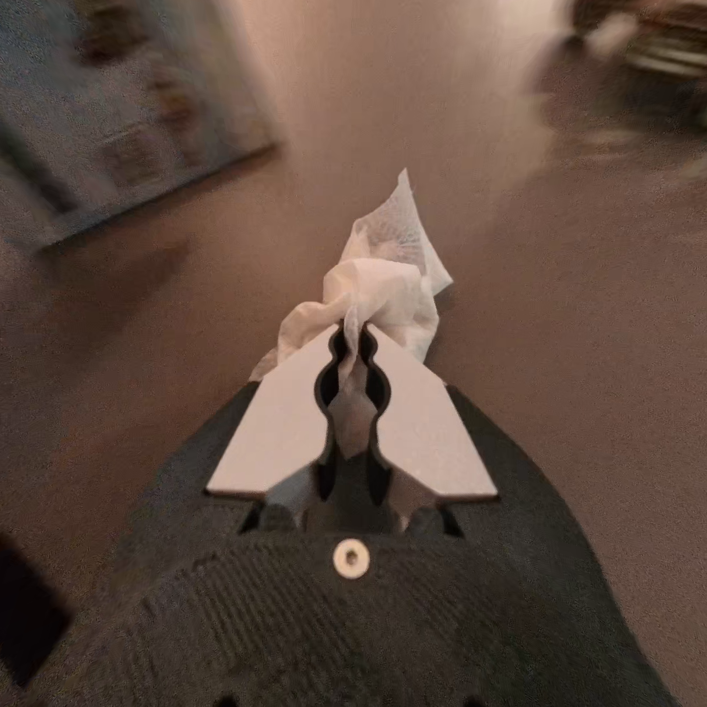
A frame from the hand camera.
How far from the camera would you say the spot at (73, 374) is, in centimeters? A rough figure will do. 16
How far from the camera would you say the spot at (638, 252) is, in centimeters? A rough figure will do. 16
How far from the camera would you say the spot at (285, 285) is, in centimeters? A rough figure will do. 17
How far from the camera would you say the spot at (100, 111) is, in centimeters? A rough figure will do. 15
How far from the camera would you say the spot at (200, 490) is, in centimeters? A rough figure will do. 6
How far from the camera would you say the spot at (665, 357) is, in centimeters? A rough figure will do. 15
